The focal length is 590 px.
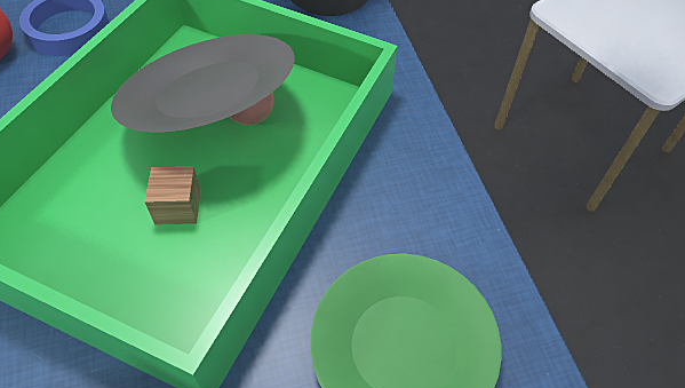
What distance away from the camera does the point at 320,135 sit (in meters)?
0.666

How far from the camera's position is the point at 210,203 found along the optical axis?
0.612 metres

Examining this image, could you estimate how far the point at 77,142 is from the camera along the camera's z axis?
65.4cm

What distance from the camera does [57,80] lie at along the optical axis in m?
0.608

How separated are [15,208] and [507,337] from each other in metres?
0.494

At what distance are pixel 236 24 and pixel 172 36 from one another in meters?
0.092

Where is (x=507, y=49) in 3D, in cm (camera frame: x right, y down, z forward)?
(59.3, -51.8, 206.5)

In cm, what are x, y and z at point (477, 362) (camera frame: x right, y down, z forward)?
(11.7, 14.5, 51.2)

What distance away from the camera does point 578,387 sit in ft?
1.683

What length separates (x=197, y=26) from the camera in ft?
2.492

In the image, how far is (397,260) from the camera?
22.03 inches

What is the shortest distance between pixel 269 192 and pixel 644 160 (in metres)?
1.553

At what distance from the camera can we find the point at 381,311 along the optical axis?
0.546 m

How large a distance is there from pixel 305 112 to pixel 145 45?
8.39 inches
